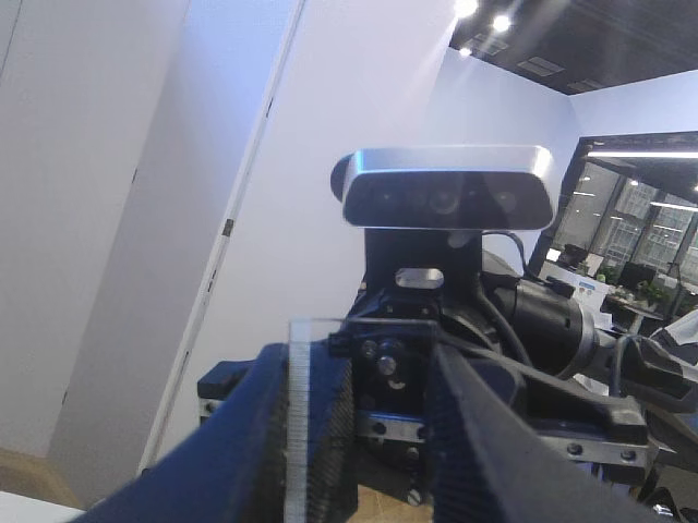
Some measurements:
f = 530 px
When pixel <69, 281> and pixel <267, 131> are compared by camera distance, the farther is pixel <69, 281>.
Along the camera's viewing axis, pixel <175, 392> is 1.42 m out.
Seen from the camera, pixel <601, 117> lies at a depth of 4.24 m.
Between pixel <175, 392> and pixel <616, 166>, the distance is 4.32 m.
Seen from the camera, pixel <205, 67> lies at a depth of 1.43 m.
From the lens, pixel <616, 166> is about 4.60 m away.
